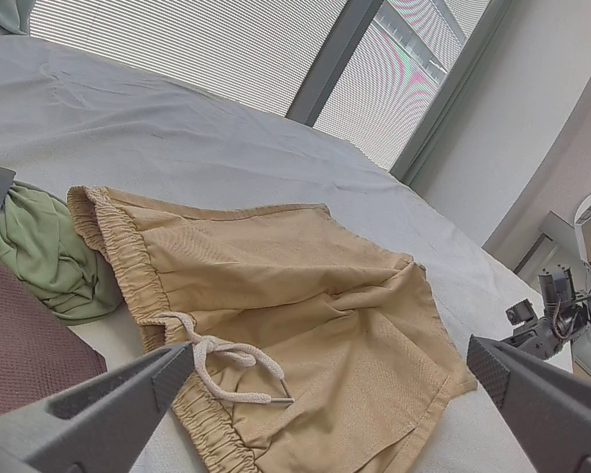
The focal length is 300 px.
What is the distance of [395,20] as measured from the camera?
1337 mm

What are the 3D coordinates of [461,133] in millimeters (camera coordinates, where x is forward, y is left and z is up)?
(1876, -1213, 739)

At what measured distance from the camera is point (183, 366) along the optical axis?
0.091 meters

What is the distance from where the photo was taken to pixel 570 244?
64.59 inches

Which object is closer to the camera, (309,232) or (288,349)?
(288,349)

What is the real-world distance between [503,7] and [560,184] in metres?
1.503

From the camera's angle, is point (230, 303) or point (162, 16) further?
point (162, 16)

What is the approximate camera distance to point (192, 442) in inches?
6.93

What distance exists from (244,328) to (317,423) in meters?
0.100

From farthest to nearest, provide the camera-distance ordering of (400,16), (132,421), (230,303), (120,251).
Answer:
(400,16)
(230,303)
(120,251)
(132,421)

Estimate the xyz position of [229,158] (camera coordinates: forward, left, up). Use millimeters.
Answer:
(599, 141, 160)

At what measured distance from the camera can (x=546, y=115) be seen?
144.1cm

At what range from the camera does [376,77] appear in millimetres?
1546

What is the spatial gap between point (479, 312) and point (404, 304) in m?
0.261

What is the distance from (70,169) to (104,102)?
0.287 metres

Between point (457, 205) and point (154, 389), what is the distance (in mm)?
2248

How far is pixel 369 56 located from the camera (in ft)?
4.678

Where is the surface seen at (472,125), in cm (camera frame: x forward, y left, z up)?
(181.3, -127.6, 78.1)

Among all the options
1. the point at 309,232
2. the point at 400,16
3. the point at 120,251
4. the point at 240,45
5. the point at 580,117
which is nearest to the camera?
the point at 120,251

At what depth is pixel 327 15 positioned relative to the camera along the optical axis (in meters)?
1.228

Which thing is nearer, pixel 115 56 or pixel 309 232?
pixel 309 232

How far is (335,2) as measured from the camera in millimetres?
1191

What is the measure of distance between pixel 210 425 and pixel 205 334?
6.7 centimetres
